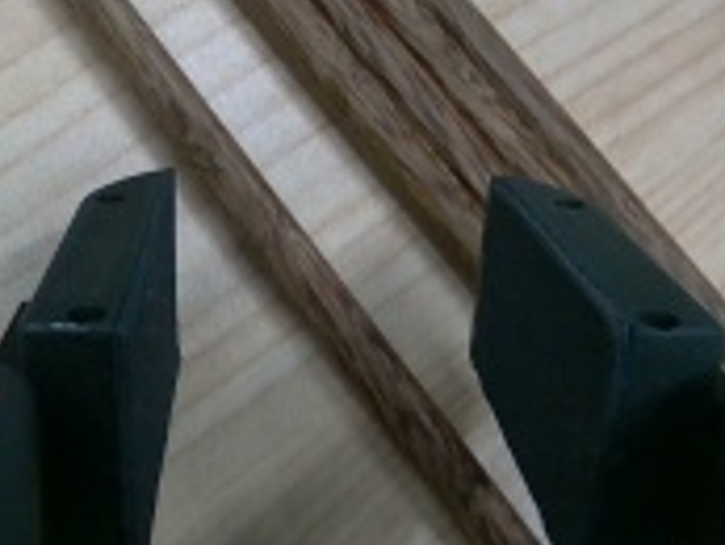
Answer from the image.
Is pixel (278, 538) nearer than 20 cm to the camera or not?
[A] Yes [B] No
[A]
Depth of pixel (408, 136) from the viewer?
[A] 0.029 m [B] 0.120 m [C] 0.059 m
[B]
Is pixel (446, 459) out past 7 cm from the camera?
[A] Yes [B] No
[A]
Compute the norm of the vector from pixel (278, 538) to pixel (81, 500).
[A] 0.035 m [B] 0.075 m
[A]
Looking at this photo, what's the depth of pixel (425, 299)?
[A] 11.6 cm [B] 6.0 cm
[A]
